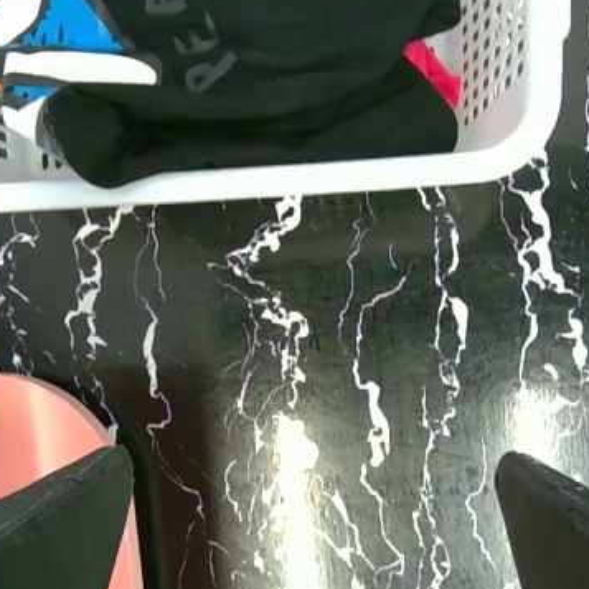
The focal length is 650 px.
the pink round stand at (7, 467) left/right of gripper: left
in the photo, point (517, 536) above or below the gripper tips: below
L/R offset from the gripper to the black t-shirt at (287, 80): 1.6 centimeters left
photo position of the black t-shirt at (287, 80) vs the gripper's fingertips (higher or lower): higher
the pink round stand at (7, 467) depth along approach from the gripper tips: 13.6 centimeters
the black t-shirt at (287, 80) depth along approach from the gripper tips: 23.2 centimeters
